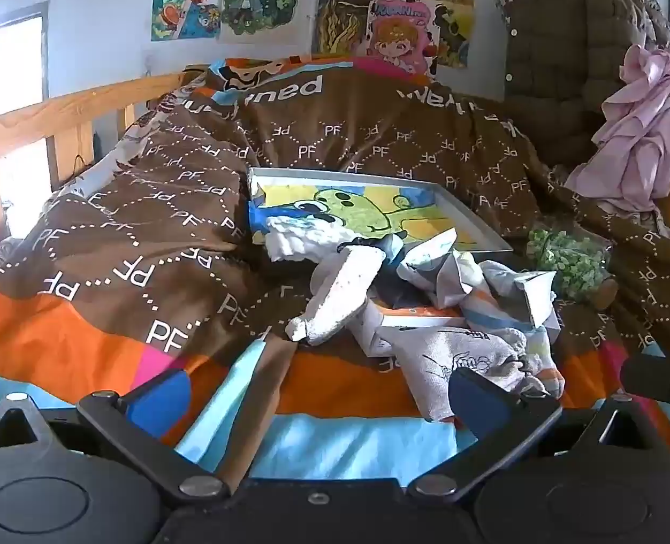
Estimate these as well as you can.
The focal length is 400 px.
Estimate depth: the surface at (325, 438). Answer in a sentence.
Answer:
Along the camera's viewing axis, the surface at (325, 438) is 25.7cm out.
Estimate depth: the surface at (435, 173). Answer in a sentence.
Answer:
Along the camera's viewing axis, the surface at (435, 173) is 77.6cm out.
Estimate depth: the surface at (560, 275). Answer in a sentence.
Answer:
Along the camera's viewing axis, the surface at (560, 275) is 49.8cm out.
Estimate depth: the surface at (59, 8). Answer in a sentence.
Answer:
Along the camera's viewing axis, the surface at (59, 8) is 100.9cm out.
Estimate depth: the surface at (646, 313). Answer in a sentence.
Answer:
Along the camera's viewing axis, the surface at (646, 313) is 41.6cm out.
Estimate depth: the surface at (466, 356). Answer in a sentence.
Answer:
Along the camera's viewing axis, the surface at (466, 356) is 30.4cm out.
